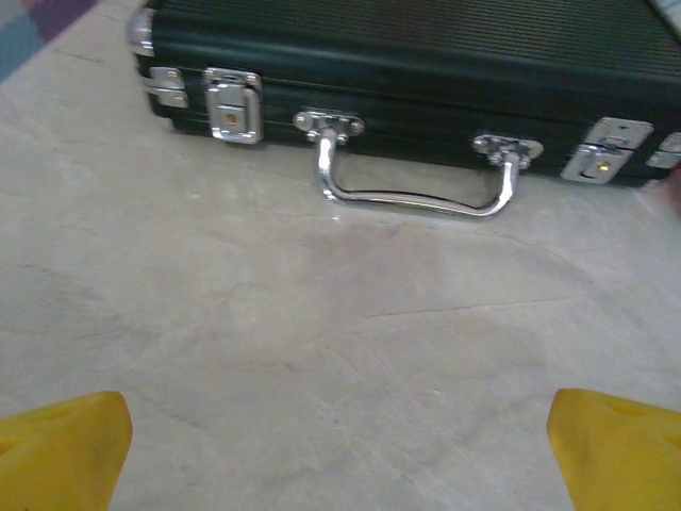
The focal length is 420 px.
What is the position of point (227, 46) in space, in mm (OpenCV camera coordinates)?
(-51, -99, 196)

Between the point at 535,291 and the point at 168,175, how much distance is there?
199 millimetres

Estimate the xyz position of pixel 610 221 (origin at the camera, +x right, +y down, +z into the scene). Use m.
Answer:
(0.157, -0.020, 0.235)

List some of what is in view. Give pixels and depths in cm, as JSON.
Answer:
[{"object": "chrome handle", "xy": [414, 200], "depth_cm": 21.9}]

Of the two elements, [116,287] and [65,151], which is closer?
[116,287]

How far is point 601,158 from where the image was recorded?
221 mm

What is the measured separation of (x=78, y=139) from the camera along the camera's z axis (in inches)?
9.26

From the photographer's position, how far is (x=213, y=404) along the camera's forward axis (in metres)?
0.159

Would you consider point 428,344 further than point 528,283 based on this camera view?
No

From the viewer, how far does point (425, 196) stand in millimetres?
220

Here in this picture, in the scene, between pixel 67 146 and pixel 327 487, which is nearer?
pixel 327 487

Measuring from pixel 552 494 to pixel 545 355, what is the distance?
0.056m

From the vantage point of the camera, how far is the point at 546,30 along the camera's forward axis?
222 millimetres

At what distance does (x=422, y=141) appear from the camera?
225 mm

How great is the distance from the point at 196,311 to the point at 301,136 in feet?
0.360

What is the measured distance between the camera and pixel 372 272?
20.1 centimetres

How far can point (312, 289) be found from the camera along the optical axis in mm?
193

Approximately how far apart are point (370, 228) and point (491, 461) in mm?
117
